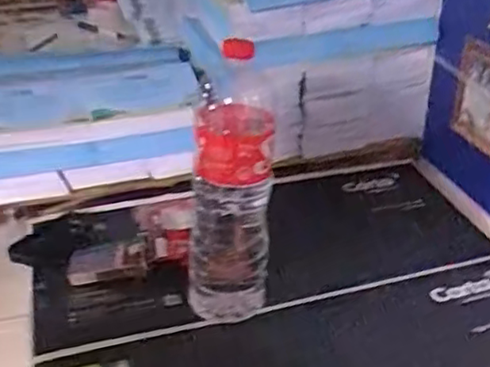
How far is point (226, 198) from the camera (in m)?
0.64
